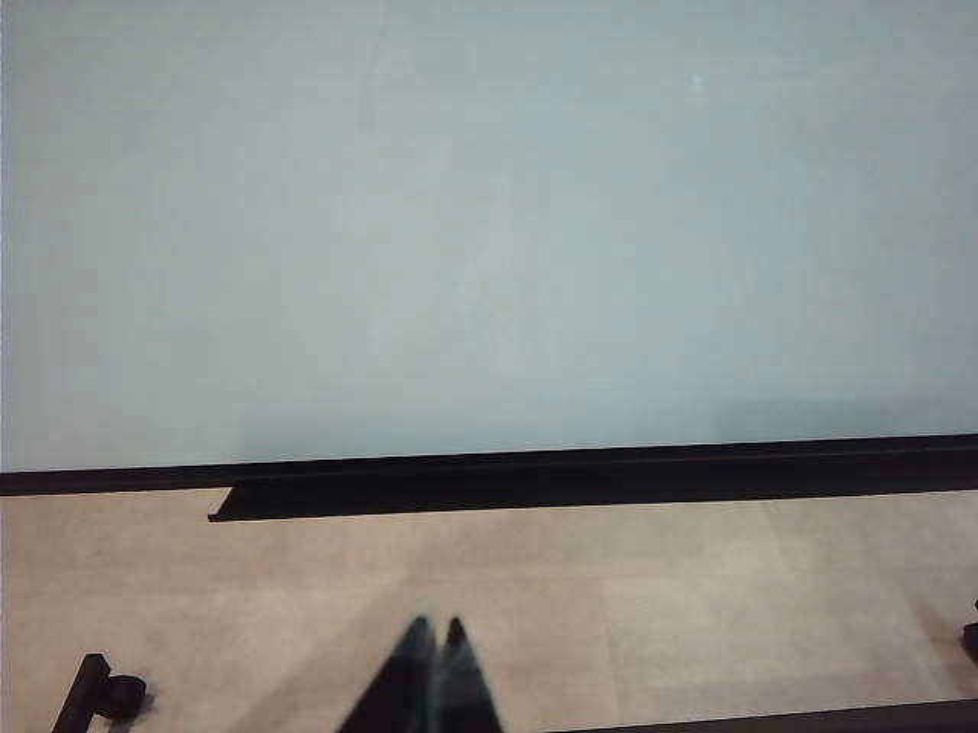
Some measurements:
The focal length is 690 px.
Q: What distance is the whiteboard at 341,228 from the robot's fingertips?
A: roughly 27.4 centimetres
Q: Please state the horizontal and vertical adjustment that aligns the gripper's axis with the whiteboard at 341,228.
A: left by 7.1 centimetres / down by 2.5 centimetres
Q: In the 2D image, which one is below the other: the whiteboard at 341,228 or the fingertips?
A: the fingertips
